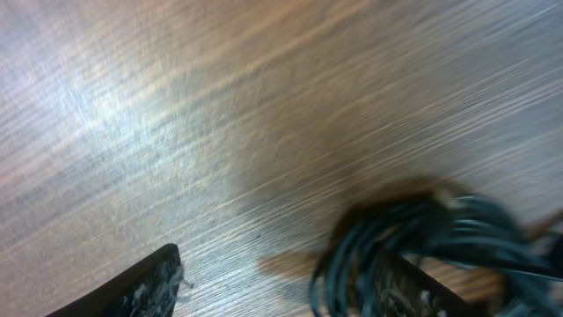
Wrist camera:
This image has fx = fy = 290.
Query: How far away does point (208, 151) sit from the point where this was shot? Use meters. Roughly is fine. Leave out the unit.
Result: 0.12
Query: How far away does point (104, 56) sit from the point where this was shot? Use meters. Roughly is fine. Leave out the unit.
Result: 0.11
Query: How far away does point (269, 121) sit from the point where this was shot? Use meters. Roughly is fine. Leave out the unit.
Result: 0.12
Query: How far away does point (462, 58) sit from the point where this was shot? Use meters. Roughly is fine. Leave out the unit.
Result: 0.11
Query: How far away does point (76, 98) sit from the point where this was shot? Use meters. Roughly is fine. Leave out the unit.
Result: 0.12
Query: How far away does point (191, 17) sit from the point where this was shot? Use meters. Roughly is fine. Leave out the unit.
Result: 0.11
